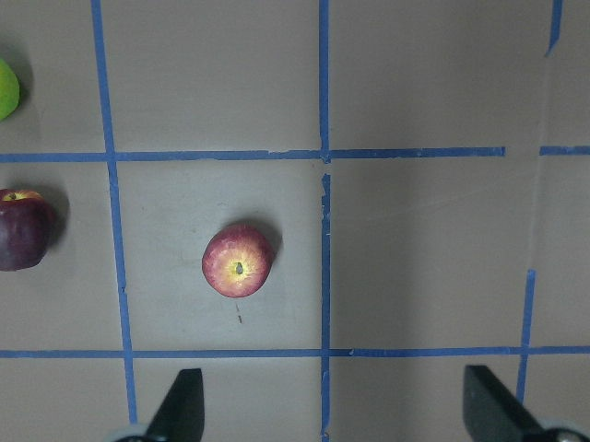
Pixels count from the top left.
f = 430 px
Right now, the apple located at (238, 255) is 28.2 centimetres from the gripper tips.
